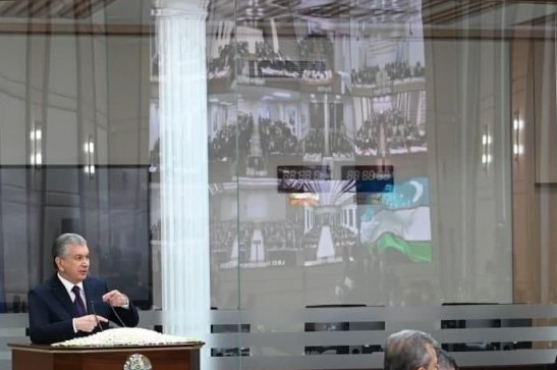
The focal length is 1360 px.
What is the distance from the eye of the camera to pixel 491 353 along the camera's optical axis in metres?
9.67

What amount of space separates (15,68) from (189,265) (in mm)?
1900

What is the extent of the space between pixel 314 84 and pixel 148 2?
1.35 m

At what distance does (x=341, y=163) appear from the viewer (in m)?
9.86

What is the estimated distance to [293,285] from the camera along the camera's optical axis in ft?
31.5

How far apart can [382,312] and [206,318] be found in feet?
4.24

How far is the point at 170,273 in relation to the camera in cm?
925

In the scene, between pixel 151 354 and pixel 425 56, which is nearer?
pixel 151 354

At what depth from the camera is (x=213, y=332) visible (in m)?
9.19

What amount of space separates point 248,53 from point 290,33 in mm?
333

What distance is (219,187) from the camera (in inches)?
371

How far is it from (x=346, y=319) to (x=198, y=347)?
10.7 feet

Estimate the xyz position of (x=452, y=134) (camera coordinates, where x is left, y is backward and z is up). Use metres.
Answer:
(-1.34, -10.59, 0.39)

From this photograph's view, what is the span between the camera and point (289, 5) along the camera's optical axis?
9499 millimetres

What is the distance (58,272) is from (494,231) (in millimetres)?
4461

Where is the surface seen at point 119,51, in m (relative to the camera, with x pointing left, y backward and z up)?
(1.12, -9.59, 0.94)

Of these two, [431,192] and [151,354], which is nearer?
[151,354]

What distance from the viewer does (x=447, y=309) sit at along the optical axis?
32.1ft

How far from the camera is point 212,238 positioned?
9381mm

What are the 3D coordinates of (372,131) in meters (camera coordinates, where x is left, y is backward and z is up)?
(-0.68, -9.97, 0.38)
